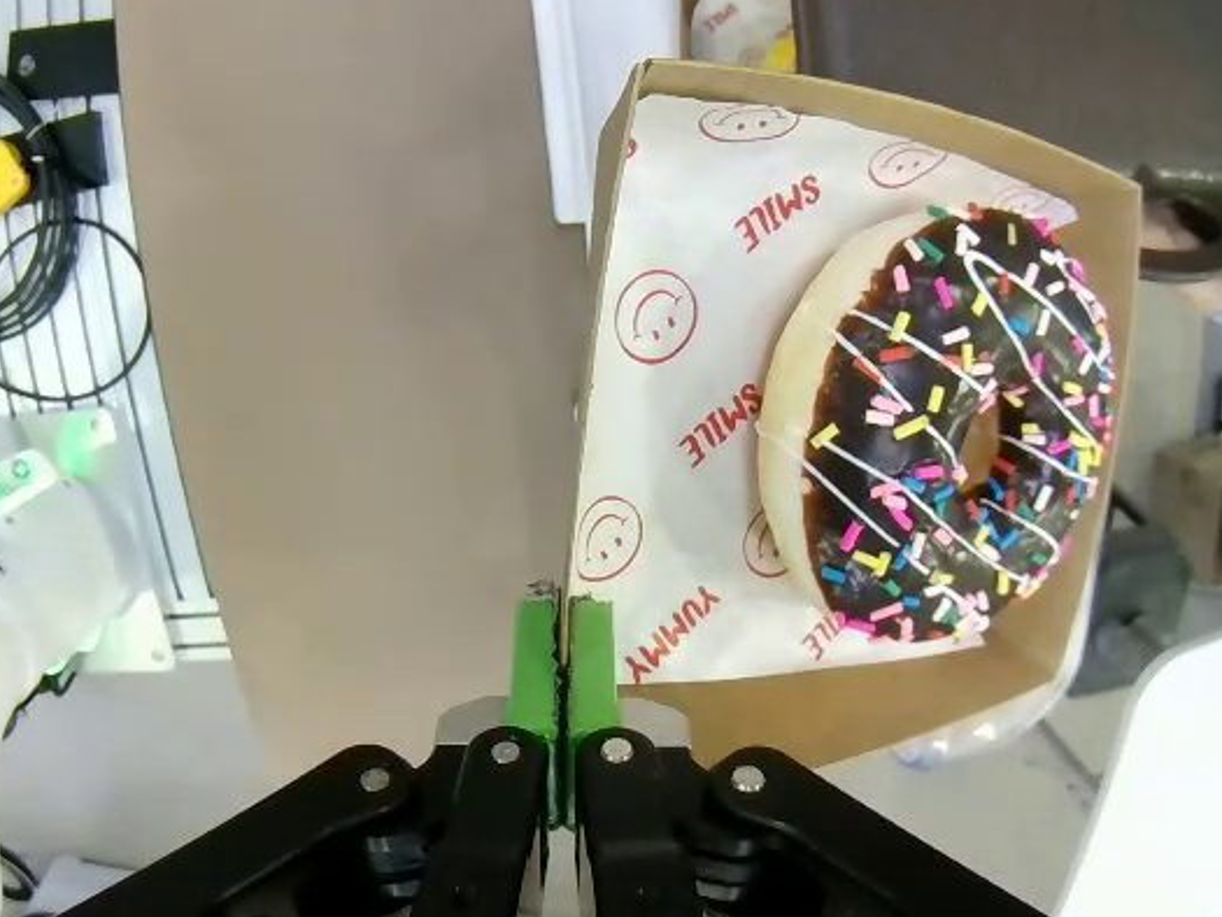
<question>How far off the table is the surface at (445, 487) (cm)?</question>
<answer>Measured up from the table, the surface at (445, 487) is at 0.0 centimeters.</answer>
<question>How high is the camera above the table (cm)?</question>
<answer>The lens's height over the table is 47.1 centimeters.</answer>
